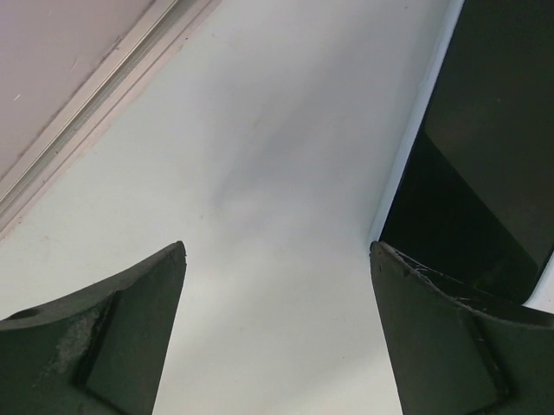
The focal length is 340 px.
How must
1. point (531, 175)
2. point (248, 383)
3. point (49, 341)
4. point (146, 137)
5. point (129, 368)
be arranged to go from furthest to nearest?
1. point (248, 383)
2. point (146, 137)
3. point (531, 175)
4. point (129, 368)
5. point (49, 341)

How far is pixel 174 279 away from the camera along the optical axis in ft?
0.442

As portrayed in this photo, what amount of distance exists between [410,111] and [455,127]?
20 mm

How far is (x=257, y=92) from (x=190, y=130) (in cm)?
3.8

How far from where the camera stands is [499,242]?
0.491 feet

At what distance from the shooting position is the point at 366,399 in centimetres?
18.2

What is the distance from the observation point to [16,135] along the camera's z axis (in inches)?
7.01

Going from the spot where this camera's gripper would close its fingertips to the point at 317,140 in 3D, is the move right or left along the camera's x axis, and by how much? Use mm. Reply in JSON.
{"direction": "right", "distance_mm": 19}

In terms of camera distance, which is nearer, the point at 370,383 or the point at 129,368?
the point at 129,368

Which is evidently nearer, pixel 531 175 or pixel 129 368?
pixel 129 368

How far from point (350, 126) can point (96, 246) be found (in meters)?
0.149

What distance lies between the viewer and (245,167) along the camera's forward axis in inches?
6.44

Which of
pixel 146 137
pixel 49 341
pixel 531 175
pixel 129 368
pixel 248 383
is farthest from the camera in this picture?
pixel 248 383

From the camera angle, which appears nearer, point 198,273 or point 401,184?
point 401,184

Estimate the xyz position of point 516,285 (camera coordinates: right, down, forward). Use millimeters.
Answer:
(108, 34, 152)

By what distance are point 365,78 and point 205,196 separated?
0.093 meters

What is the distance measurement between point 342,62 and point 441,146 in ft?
0.185

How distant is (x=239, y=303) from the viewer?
0.592 ft

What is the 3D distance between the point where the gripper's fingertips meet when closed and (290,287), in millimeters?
34

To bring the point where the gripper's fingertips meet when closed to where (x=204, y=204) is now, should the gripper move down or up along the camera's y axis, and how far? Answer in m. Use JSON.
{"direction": "up", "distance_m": 0.021}

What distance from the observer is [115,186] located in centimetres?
17.7

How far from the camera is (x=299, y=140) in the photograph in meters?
0.157

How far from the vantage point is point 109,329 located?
8.5 centimetres

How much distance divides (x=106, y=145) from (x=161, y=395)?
5.88 inches

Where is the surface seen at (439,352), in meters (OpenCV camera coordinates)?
(0.040, 0.036, 0.084)

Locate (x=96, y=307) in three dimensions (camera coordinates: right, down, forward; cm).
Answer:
(-4.4, 2.3, 8.0)

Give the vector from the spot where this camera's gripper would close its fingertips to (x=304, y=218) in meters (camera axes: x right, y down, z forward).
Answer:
(0.014, -0.014, 0.015)
